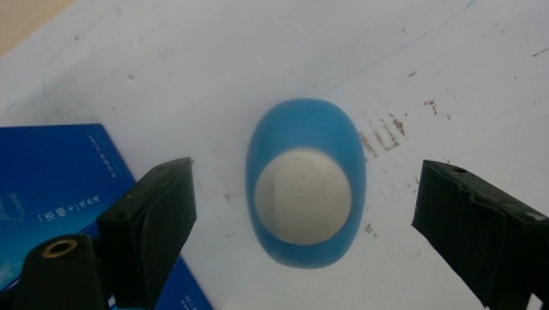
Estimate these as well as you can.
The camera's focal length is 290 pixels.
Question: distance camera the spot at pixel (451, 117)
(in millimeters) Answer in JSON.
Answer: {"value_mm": 264}

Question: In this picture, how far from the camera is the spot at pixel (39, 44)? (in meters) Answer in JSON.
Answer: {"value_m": 0.301}

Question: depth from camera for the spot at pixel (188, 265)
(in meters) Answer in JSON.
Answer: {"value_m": 0.315}

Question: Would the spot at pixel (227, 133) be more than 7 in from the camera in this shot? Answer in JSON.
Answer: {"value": true}

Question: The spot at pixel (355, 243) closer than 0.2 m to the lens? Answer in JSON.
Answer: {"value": false}

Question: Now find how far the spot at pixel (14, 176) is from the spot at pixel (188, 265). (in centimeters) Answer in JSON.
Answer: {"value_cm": 17.9}

